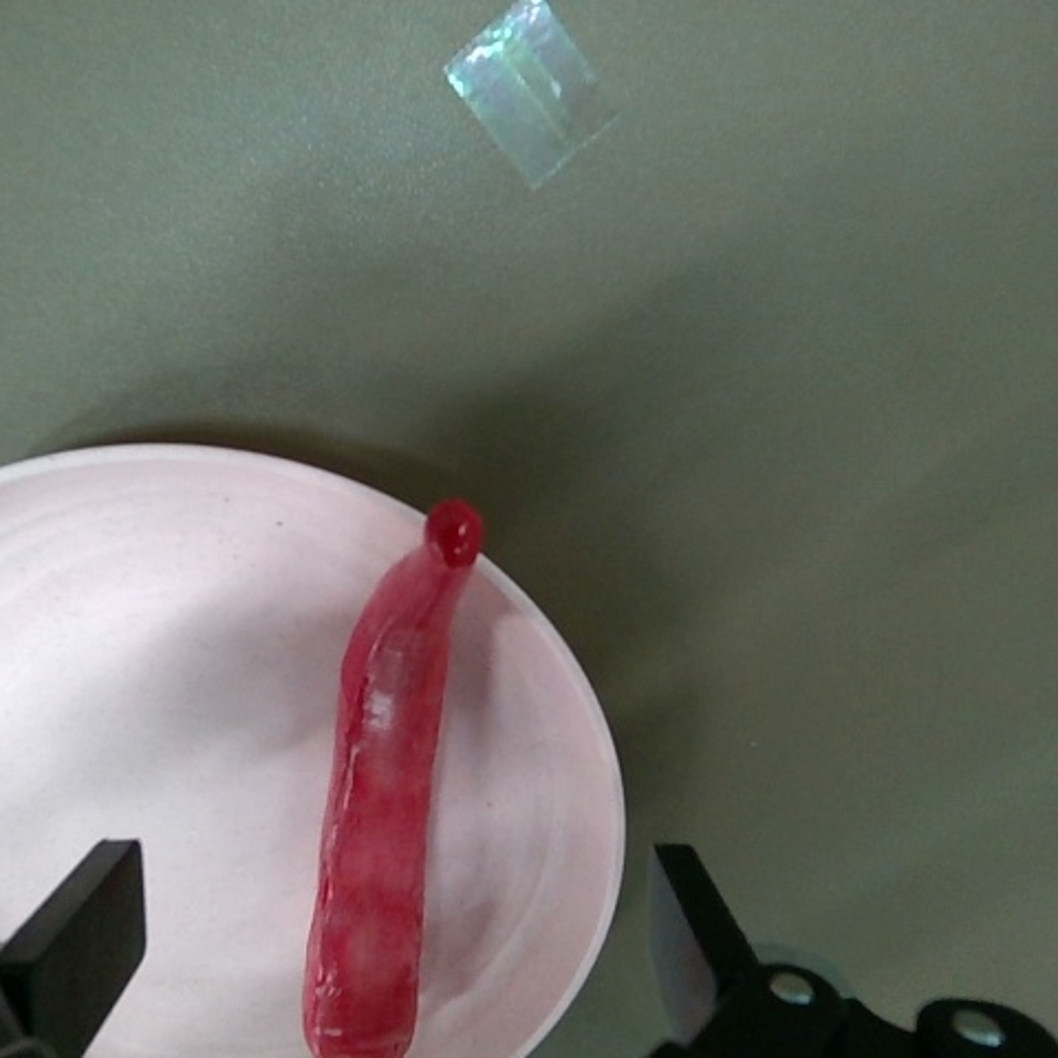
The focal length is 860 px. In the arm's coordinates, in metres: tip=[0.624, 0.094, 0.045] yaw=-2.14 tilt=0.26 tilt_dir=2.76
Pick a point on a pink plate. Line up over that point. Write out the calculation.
Pink plate: pixel (29, 706)
Spot straight below the gripper: (401, 780)
Error right in the image ≈ -0.085 m
Error up in the image ≈ 0.013 m
Image right, in the arm's axes = (cos(yaw), sin(yaw)) = (cos(-2.14), sin(-2.14)) = (-0.539, -0.842)
Image up, in the arm's axes = (-sin(yaw), cos(yaw)) = (0.842, -0.539)
Move = error right × image right + error up × image up = -0.085 × (-0.539, -0.842) + 0.013 × (0.842, -0.539) = (0.057, 0.065) m
New position = tip + move = (0.624, 0.094) + (0.057, 0.065) = (0.681, 0.159) m
Distance to move = √(0.057² + 0.065²) = 0.086 m
Lined up before the move (within 0.02 m)? 0.086 ≥ 0.02, so no
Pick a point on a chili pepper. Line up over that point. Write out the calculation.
Chili pepper: pixel (382, 816)
Spot straight below the gripper: (401, 780)
Error right in the image ≈ -0.005 m
Error up in the image ≈ -0.009 m
Image right, in the arm's axes = (cos(yaw), sin(yaw)) = (cos(-2.14), sin(-2.14)) = (-0.539, -0.842)
Image up, in the arm's axes = (-sin(yaw), cos(yaw)) = (0.842, -0.539)
Move = error right × image right + error up × image up = -0.005 × (-0.539, -0.842) + (-0.009) × (0.842, -0.539) = (-0.005, 0.009) m
New position = tip + move = (0.624, 0.094) + (-0.005, 0.009) = (0.619, 0.103) m
Distance to move = √((-0.005)² + 0.009²) = 0.010 m
Lined up before the move (within 0.02 m)? 0.010 < 0.02, so yes
